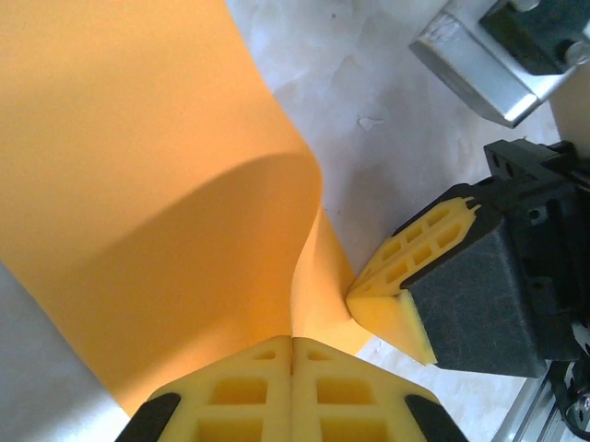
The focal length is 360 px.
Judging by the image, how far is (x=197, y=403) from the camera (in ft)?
0.203

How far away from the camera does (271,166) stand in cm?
13.6

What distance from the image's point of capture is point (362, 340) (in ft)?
0.534

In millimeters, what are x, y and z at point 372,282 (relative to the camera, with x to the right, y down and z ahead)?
(33, 23, 143)

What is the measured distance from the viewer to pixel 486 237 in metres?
0.109

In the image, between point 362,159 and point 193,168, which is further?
point 362,159

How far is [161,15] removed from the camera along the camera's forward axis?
114mm

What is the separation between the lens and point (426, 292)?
119 millimetres

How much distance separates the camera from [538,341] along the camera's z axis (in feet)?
0.395

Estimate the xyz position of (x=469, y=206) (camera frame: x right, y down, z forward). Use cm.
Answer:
(6.4, -0.6, 12.9)

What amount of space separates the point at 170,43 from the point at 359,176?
91mm

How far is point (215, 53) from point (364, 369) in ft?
0.359

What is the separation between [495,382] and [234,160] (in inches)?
8.69

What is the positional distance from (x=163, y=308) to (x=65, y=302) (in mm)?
27

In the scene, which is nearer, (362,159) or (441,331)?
(441,331)

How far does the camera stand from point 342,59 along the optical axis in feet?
0.515

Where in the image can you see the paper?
[137,184]

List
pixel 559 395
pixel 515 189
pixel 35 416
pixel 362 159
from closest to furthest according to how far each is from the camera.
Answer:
pixel 35 416 → pixel 515 189 → pixel 362 159 → pixel 559 395
